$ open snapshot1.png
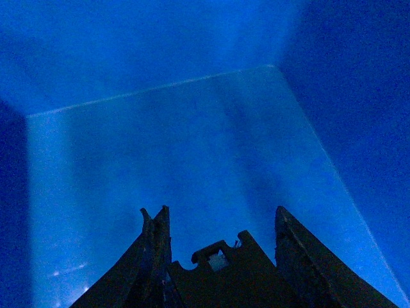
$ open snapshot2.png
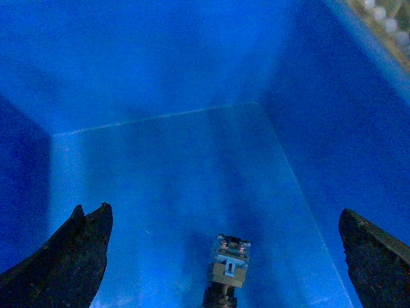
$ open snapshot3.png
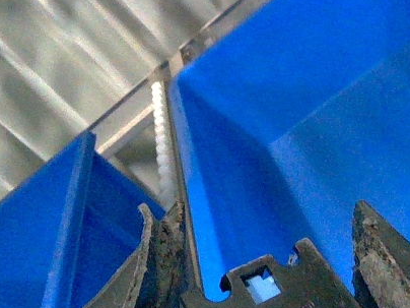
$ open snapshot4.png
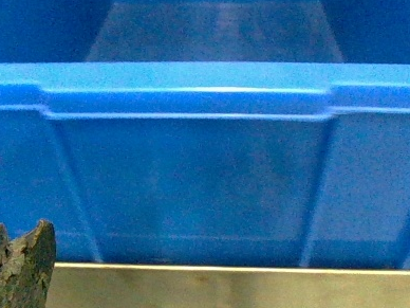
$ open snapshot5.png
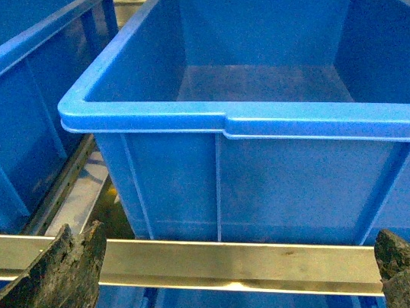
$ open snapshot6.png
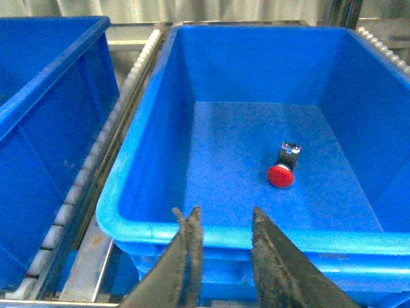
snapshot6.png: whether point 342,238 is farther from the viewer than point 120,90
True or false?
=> False.
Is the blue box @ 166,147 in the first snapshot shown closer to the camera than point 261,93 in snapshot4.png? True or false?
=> False.
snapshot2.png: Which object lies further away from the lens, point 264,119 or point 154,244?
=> Point 264,119.
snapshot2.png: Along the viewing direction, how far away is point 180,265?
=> Approximately 9.9 inches.
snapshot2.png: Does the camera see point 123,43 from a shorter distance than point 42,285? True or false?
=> False.
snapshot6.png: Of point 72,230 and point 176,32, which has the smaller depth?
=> Point 72,230.
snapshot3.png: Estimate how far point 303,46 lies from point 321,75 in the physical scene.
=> Approximately 1.8 inches.
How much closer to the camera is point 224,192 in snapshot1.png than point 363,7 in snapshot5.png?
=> 10.1 inches.
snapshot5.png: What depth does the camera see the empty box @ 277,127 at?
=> Approximately 7.1 inches.
